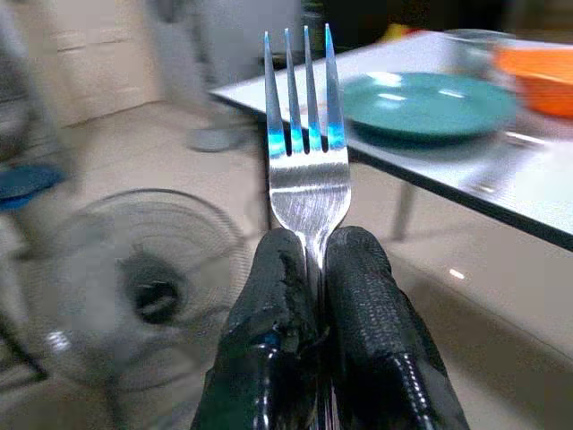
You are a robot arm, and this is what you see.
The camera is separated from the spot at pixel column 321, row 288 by 8.8 centimetres.
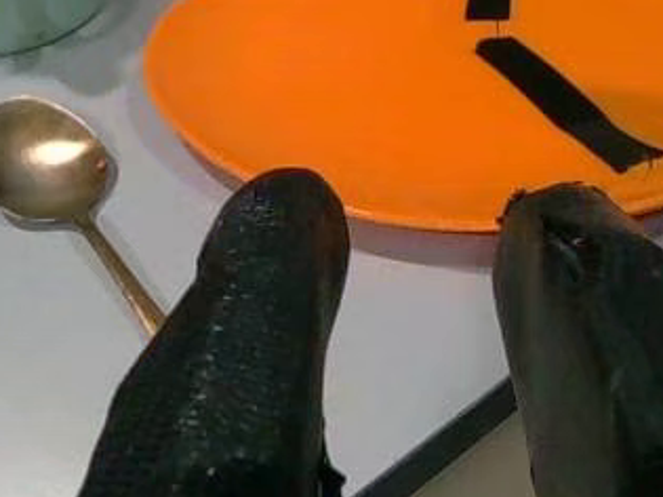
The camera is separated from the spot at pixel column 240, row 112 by 30.1 centimetres.
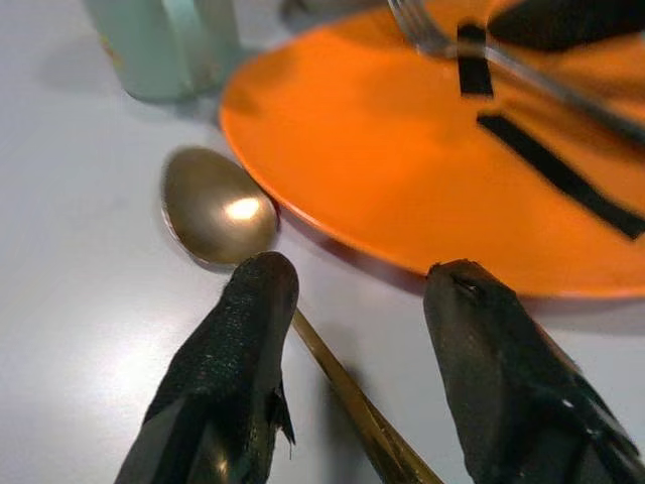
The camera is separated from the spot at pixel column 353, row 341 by 14.0 centimetres.
